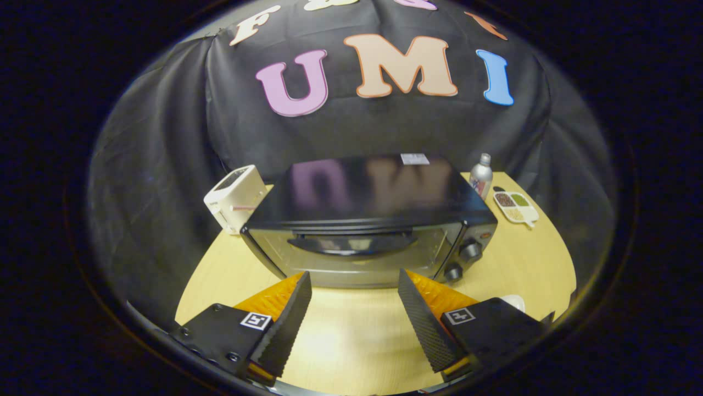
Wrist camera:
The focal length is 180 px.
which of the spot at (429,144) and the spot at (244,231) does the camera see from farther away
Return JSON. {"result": "spot at (429,144)"}
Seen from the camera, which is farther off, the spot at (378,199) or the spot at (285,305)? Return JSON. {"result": "spot at (378,199)"}
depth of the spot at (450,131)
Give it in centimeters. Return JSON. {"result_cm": 55.2}
